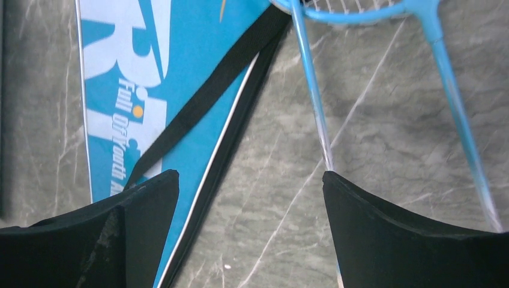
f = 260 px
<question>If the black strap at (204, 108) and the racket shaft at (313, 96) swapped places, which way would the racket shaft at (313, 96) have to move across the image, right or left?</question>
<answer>Left</answer>
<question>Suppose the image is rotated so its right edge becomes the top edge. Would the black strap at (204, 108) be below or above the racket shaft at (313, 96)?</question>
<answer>Below</answer>
